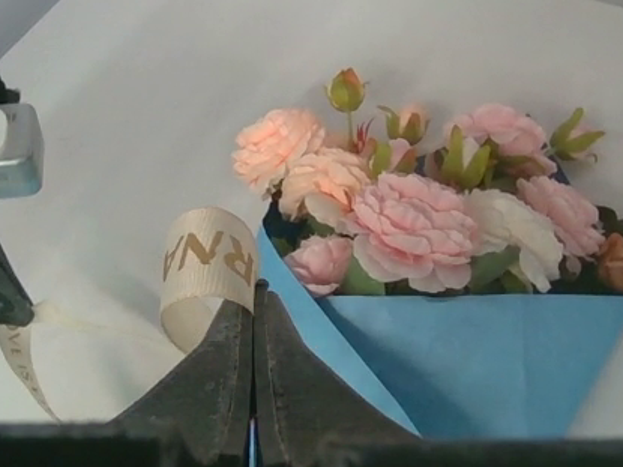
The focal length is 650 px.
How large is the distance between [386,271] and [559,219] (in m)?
0.124

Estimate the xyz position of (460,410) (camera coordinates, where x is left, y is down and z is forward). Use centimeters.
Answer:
(-7.7, 9.2, 34.5)

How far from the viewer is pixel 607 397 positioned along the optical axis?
0.393 meters

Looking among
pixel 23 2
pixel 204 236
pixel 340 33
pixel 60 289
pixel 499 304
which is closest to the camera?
pixel 204 236

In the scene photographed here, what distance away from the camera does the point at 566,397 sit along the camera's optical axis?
36.5cm

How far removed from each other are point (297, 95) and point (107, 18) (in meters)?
0.252

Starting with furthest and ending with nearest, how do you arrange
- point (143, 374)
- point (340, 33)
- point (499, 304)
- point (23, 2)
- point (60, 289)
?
1. point (23, 2)
2. point (340, 33)
3. point (60, 289)
4. point (143, 374)
5. point (499, 304)

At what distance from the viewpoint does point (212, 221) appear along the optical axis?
14.1 centimetres

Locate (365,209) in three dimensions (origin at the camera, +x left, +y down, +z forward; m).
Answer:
(-0.028, -0.013, 0.346)

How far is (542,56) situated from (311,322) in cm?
30.9

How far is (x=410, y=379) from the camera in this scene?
1.145 feet

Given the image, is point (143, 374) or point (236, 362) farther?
point (143, 374)

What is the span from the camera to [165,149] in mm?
559

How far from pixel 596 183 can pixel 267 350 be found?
0.413 meters

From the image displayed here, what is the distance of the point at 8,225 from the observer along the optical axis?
0.557 m

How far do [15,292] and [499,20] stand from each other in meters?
0.432

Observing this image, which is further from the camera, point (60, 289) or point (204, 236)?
point (60, 289)

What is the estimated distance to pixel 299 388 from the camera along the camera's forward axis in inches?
3.53

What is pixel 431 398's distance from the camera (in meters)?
0.347

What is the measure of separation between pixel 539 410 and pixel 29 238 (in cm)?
42.2

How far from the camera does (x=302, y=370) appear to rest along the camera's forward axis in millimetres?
96

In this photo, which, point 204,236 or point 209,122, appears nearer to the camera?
point 204,236

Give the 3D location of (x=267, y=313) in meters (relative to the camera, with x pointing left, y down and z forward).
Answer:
(0.009, 0.016, 0.127)
